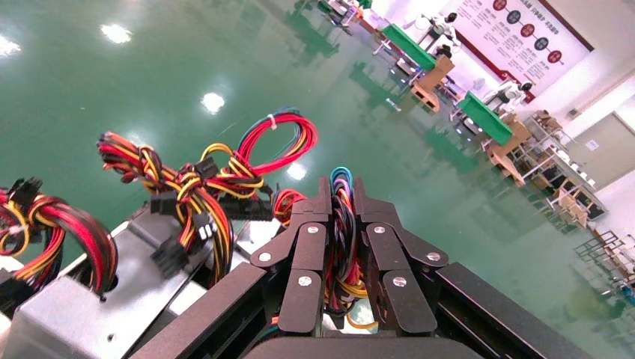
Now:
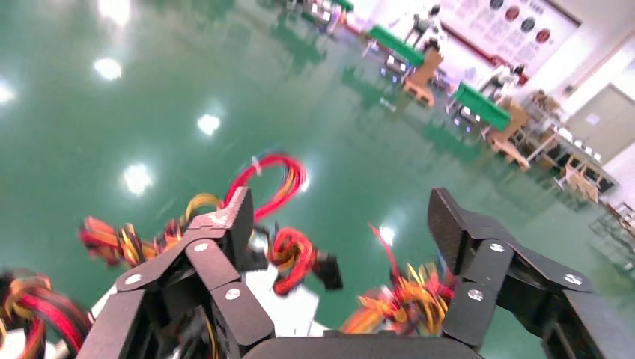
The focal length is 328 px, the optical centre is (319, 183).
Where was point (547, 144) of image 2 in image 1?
[544, 164]
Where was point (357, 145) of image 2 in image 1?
[358, 141]
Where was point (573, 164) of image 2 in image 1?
[567, 187]
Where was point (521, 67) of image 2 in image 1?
[529, 85]
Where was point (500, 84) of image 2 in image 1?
[506, 99]
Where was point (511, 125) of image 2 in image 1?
[511, 140]
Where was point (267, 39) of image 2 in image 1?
[281, 24]
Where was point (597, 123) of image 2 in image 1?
[596, 150]
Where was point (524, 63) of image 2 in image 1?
[532, 82]
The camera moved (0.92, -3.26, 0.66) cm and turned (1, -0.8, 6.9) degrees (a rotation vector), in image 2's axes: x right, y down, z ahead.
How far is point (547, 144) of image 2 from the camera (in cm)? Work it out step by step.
In image 1: (544, 164)
Lens distortion: small
Corrected for the turn = (544, 164) rotated by (-1, 0.8, -6.9) degrees = (547, 142)
Shift in y = 142 − 144 = -2 px, too small to triangulate
Estimated depth ≈ 625.5 cm
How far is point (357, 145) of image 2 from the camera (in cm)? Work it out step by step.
In image 1: (358, 141)
Lens distortion: small
Corrected for the turn = (358, 141) rotated by (-1, 0.8, -6.9) degrees = (358, 142)
Shift in y = 142 − 145 = -3 px, too small to triangulate
Estimated depth ≈ 300.4 cm
